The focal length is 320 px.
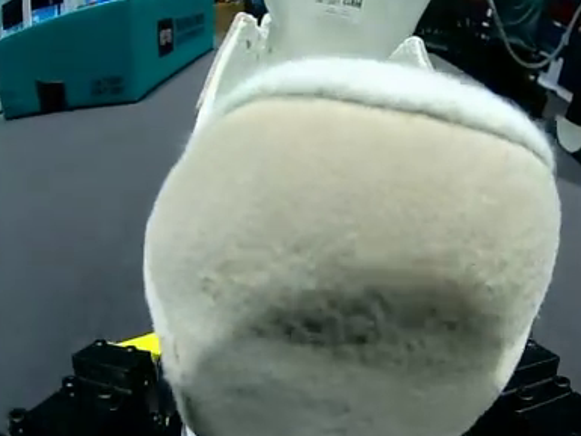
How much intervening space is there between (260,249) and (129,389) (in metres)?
0.05

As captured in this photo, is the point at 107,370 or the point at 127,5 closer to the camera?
the point at 107,370

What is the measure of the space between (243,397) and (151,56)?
1.482 feet

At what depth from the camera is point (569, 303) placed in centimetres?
13.7

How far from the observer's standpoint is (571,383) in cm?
9.8

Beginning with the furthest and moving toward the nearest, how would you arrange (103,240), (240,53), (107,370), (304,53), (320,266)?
(103,240) → (304,53) → (240,53) → (107,370) → (320,266)

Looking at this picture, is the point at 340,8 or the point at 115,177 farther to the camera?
the point at 115,177

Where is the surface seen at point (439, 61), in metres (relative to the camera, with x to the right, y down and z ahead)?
(0.394, -0.431, 0.723)

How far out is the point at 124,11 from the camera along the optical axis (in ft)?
0.93

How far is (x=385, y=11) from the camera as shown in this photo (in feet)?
0.38

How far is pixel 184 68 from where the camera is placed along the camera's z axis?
0.49m

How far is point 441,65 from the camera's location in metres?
0.67

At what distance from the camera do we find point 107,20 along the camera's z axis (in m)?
0.29

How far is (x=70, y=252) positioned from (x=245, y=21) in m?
0.17

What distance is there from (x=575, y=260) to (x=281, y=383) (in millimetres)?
245

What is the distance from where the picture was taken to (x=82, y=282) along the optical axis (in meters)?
0.15

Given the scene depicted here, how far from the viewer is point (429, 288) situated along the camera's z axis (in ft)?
0.13

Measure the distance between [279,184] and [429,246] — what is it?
0.067ft

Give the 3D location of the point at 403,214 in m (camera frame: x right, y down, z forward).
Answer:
(0.014, 0.000, 0.038)

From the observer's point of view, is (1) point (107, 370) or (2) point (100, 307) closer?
(1) point (107, 370)

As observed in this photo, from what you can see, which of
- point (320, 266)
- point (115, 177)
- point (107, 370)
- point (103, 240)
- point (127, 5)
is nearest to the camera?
point (320, 266)

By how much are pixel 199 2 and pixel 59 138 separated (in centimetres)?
37.7

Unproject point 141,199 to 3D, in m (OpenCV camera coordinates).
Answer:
(-0.105, -0.012, 0.207)
